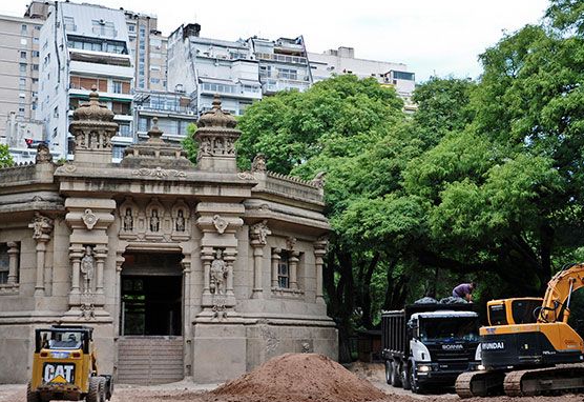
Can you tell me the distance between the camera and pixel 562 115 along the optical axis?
30211 millimetres

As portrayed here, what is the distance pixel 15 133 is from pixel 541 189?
58621 millimetres

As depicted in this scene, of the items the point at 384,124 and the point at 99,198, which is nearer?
the point at 99,198

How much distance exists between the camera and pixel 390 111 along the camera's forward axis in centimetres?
4708

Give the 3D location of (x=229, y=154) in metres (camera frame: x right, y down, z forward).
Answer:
(-2.25, -1.68, 33.64)

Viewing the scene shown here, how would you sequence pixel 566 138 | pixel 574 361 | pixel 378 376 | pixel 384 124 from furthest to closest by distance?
pixel 384 124, pixel 378 376, pixel 566 138, pixel 574 361

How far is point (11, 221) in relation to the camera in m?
33.6

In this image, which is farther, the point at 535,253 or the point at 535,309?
the point at 535,253

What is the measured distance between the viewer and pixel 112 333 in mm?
31614

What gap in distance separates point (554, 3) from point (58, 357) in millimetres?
21147

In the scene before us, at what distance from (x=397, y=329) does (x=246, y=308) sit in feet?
18.8

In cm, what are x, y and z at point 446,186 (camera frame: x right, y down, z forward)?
(543, -50, 3266)

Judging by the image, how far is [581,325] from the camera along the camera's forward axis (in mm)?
42751

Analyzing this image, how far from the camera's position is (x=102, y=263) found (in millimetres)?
31874

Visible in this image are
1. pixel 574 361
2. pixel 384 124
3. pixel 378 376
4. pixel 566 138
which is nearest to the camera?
pixel 574 361

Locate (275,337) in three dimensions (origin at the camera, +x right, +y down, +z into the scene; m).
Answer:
(-0.59, 4.94, 33.89)

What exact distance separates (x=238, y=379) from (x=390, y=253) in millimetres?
12738

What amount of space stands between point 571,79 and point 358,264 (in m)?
18.8

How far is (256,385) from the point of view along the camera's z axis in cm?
2549

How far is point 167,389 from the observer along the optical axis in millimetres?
29581

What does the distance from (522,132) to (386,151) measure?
754cm

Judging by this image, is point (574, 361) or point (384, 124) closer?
point (574, 361)

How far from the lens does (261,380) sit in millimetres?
25676
